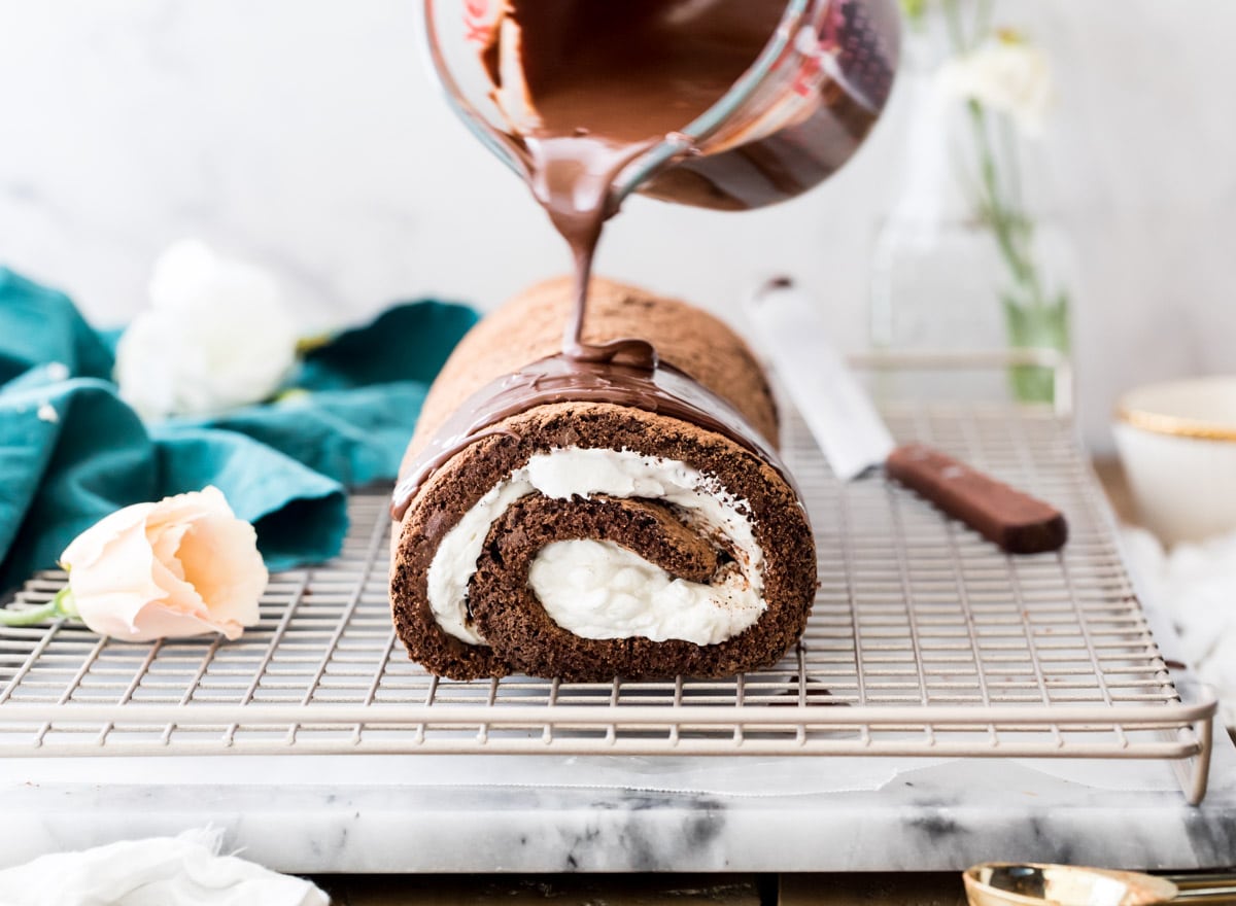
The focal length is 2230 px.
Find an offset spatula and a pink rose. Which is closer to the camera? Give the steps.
Offset spatula: at (876, 443), depth ~ 70.5 cm
Pink rose: at (167, 571), depth ~ 56.3 cm
Compare the depths: 56.3 < 70.5
Answer: pink rose
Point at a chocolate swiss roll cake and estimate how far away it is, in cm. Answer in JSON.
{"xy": [598, 502], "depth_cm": 54.4}
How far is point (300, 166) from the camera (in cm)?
83.2
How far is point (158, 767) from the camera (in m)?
0.529
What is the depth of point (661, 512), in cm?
54.8
